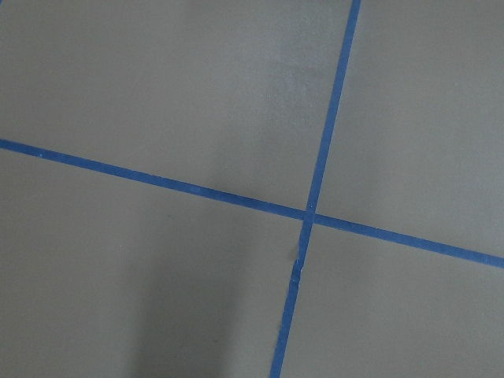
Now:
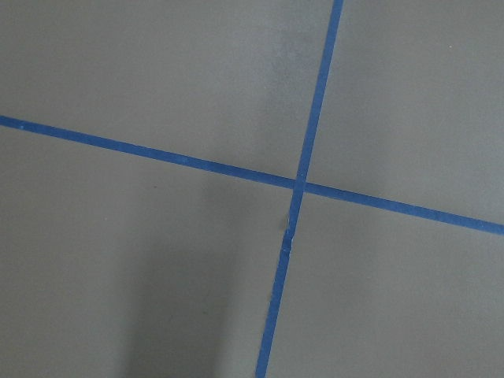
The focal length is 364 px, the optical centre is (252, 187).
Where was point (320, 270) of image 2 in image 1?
[329, 300]
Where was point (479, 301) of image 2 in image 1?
[483, 333]
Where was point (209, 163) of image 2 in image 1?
[221, 193]
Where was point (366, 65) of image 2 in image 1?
[374, 101]
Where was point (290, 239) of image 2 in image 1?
[300, 270]
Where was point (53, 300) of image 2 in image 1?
[67, 326]
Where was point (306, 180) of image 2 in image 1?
[316, 212]
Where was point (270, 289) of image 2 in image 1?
[279, 318]
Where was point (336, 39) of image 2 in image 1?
[346, 75]
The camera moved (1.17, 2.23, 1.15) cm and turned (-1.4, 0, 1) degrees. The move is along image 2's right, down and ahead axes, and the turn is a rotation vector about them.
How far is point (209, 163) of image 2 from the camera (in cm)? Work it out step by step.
Match in image 1: (221, 193)
Lens distortion: small
With the camera's turn undone = (221, 193) rotated by (1.4, 0, -1) degrees = (221, 185)
Disparity in y = 185 - 163 = 22 px
Pixels from centre = 185 - 187 = -2 px
Depth = (focal length * move down - pixels from centre * move ahead) / disparity = (364 * 2.23 - (-2) * 1.15) / 22 = (811.72 - (-2.3)) / 22 = 814.02 / 22 = 37.0 cm
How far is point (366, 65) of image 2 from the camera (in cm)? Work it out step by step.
Match in image 1: (374, 101)
Lens distortion: small
With the camera's turn undone = (374, 101) rotated by (1.4, 0, -1) degrees = (373, 89)
Disparity in y = 89 - 65 = 24 px
Pixels from centre = 89 - 187 = -98 px
Depth = (focal length * move down - pixels from centre * move ahead) / disparity = (364 * 2.23 - (-98) * 1.15) / 24 = (811.72 - (-112.7)) / 24 = 924.42 / 24 = 38.5 cm
